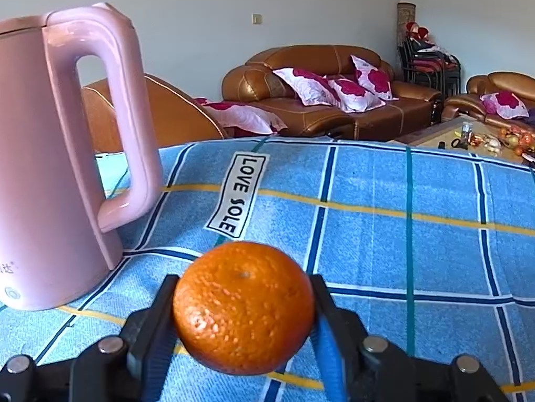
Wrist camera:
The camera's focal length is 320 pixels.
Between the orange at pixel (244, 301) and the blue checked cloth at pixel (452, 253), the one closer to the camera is the orange.
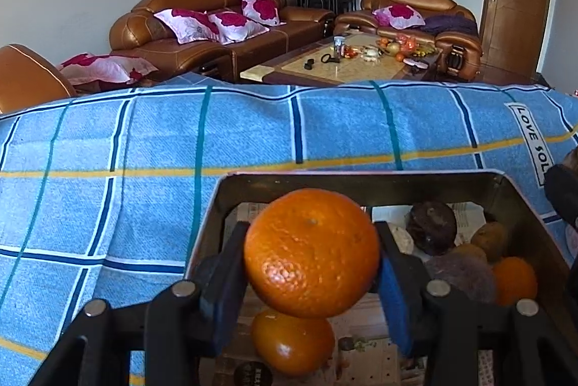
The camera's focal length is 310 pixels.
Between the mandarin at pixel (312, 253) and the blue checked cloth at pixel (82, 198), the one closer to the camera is the mandarin.
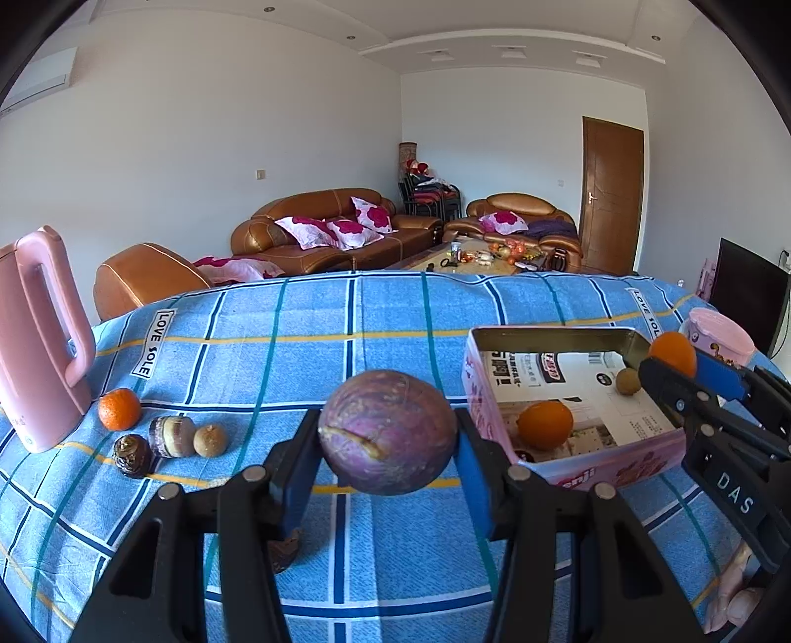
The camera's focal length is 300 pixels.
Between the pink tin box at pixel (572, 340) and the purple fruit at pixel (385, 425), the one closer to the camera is the purple fruit.
